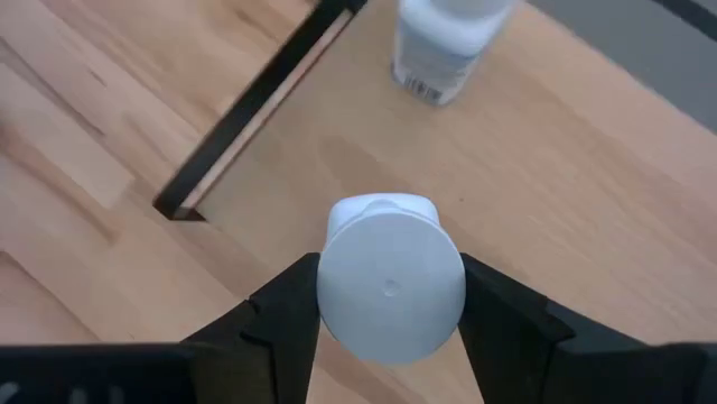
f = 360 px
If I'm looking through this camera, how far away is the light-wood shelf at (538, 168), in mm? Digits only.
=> 184
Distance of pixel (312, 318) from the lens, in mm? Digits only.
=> 87
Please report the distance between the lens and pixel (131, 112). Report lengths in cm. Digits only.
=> 35.3
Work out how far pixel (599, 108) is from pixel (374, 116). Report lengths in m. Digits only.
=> 0.116
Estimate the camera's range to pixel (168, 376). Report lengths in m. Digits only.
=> 0.035
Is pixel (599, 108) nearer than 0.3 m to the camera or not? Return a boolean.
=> True
